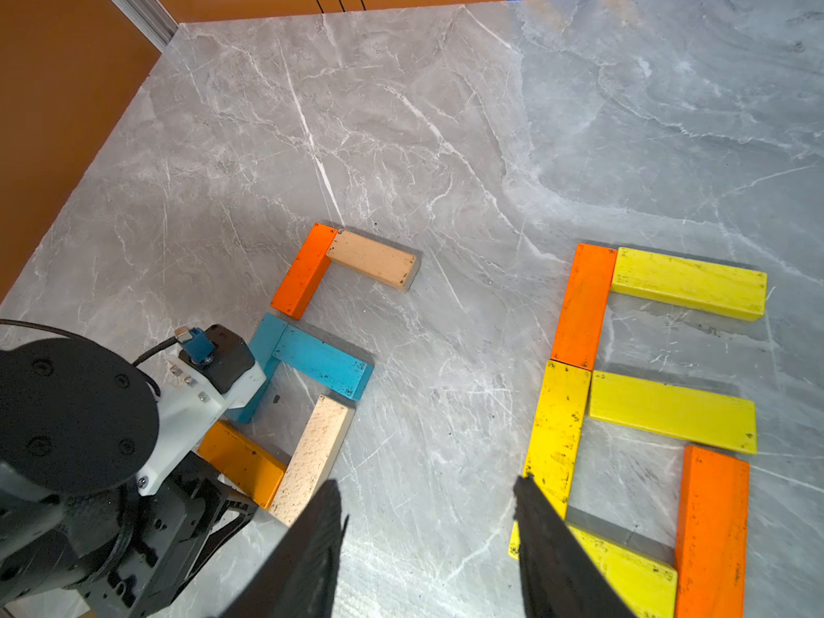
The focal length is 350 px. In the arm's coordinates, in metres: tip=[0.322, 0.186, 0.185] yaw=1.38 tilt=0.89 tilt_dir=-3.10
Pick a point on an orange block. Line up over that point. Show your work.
Orange block: pixel (303, 271)
Spot straight below the gripper: (494, 473)
Offset right in the picture ≈ -0.170 m
Offset up in the picture ≈ 0.162 m
Picture right, in the arm's axes = (cos(yaw), sin(yaw)) = (cos(1.38), sin(1.38)) = (0.190, 0.982)
Picture up, in the arm's axes = (-sin(yaw), cos(yaw)) = (-0.982, 0.190)
Move = offset right × picture right + offset up × picture up = -0.170 × (0.190, 0.982) + 0.162 × (-0.982, 0.190) = (-0.191, -0.136) m
Goal = tip + move = (0.322, 0.186) + (-0.191, -0.136) = (0.131, 0.050) m
Length of the move = √((-0.191)² + (-0.136)²) = 0.234 m
Lined up to begin with (within 0.02 m)? 0.234 ≥ 0.02, so no
